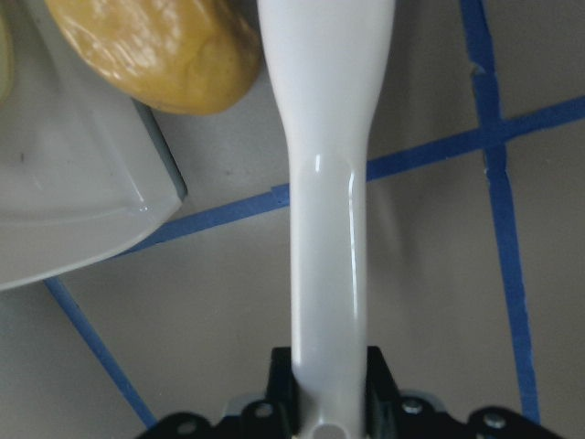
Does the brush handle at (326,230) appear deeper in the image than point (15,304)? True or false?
False.
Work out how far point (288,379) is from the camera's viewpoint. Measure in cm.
Approx. 13.2 cm.
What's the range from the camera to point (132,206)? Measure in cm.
Approx. 21.4 cm.
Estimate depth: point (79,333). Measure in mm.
Approx. 260 mm.
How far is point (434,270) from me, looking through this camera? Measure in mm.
Approx. 221 mm.
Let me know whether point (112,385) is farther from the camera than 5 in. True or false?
True.
